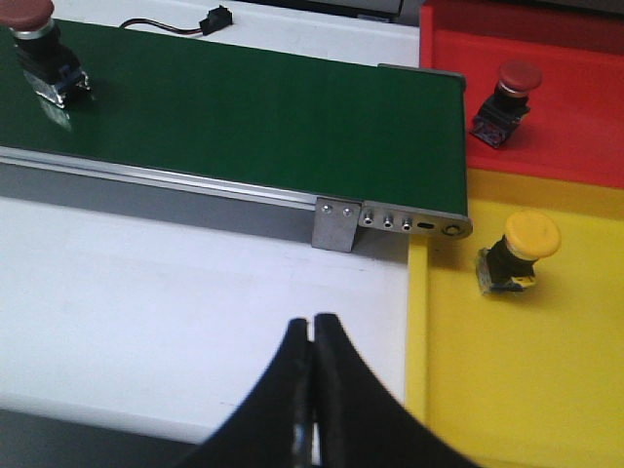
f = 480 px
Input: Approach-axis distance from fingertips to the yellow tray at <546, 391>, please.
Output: Roughly 18.4 centimeters
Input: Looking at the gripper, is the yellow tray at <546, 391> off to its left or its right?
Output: Right
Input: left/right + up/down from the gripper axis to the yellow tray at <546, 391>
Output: Right by 16.4 centimeters, down by 16.2 centimeters
